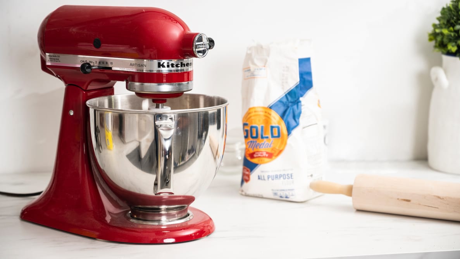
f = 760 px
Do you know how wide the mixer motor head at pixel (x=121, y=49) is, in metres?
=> I'd say 0.121 m.
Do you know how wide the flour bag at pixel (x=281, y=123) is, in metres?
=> I'd say 0.142 m.
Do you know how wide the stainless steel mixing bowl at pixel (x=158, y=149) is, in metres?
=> I'd say 0.200 m.
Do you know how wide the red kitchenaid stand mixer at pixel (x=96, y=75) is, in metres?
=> I'd say 0.255 m.
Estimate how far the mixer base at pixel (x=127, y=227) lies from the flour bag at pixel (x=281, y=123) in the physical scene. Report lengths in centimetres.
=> 36.4 cm or so.
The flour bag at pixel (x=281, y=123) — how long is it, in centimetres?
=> It comes to about 28.6 cm.
